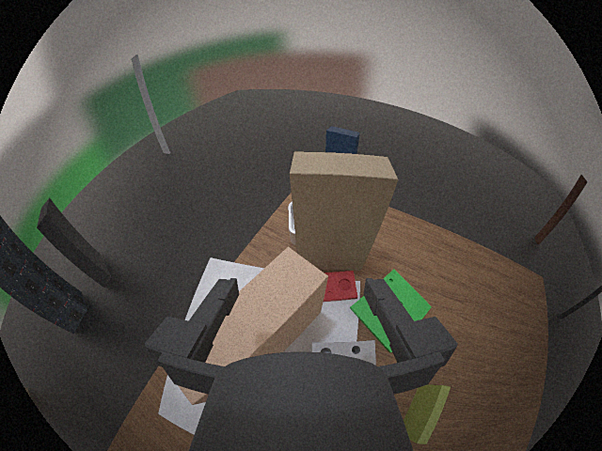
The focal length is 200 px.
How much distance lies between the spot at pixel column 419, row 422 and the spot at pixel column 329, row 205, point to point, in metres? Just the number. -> 0.373
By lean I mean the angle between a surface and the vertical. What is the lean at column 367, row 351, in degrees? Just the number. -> 90
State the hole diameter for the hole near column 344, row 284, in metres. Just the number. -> 0.027
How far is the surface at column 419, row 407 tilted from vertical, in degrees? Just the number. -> 0
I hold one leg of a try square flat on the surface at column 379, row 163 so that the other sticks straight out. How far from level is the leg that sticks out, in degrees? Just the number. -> 90
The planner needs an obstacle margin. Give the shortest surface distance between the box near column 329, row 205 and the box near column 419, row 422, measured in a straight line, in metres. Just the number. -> 0.270
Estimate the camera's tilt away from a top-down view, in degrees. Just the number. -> 40
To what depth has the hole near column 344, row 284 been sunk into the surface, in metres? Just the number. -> 0.008
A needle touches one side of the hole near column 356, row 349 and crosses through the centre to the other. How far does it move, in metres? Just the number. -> 0.014
